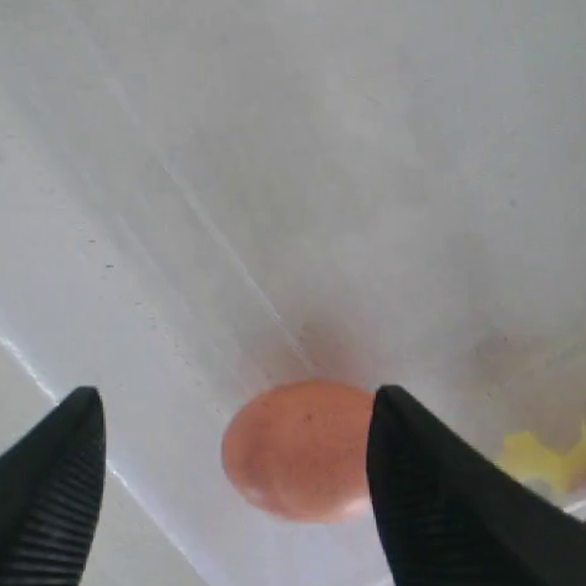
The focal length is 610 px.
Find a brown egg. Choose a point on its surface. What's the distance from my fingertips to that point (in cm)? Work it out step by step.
Where the fingertips would meet: pixel (240, 429), depth ≈ 12.0 cm
Brown egg: pixel (296, 442), depth ≈ 17.7 cm
Ahead = object depth − fingertip depth = 17.7 − 12.0 = 5.7 cm
Right of the fingertips ≈ 1.6 cm
Down from the fingertips ≈ 1.9 cm
Straight-line distance = √(ahead² + right² + down²) = √(5.7² + 1.6² + 1.9²) = 6.2 cm
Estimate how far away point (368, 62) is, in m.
0.18
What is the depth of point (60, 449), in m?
0.09
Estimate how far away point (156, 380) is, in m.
0.22
